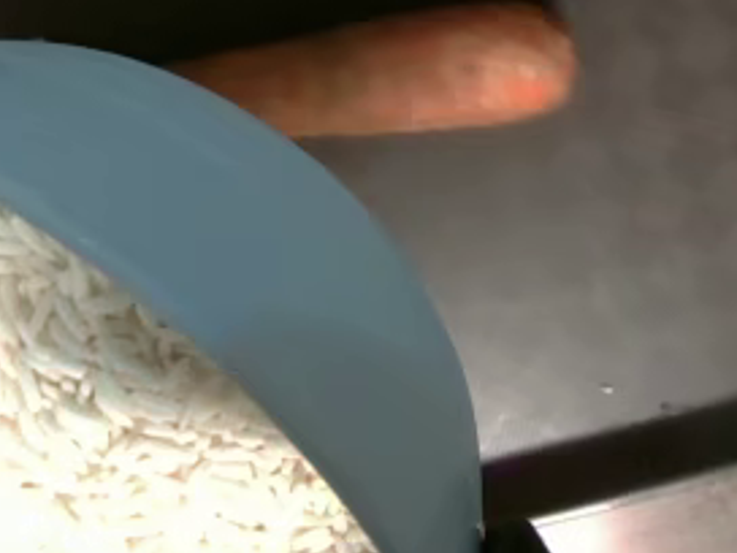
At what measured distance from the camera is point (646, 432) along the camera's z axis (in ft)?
0.757

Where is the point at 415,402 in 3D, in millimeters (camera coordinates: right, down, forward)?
(5, 12, 88)

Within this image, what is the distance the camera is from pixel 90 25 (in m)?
0.212

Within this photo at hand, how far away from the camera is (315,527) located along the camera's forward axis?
12.2 cm

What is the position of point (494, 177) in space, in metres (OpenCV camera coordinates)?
(0.031, -0.024, 0.215)

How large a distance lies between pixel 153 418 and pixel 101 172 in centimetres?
5.6

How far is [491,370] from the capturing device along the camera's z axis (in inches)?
9.03

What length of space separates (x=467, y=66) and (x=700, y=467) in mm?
121

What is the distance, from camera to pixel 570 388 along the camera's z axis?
0.755 feet

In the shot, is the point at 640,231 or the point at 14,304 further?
the point at 640,231

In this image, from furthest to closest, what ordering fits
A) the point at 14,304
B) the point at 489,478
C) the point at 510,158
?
the point at 489,478 > the point at 510,158 > the point at 14,304

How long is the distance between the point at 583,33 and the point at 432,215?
57mm

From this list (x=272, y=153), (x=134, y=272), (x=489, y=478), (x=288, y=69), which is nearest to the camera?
(x=134, y=272)

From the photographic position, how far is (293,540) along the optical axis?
12.4 centimetres

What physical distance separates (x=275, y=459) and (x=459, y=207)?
11.2cm

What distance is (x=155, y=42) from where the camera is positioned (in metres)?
0.212

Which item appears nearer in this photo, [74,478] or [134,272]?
[134,272]

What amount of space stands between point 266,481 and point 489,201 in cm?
11.4

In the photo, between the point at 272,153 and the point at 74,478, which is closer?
the point at 272,153

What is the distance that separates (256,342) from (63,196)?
0.71 inches

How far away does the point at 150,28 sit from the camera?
211 millimetres

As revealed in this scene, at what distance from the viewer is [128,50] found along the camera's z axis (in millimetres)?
213

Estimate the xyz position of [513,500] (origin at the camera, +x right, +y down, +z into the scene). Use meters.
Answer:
(0.039, 0.059, 0.232)
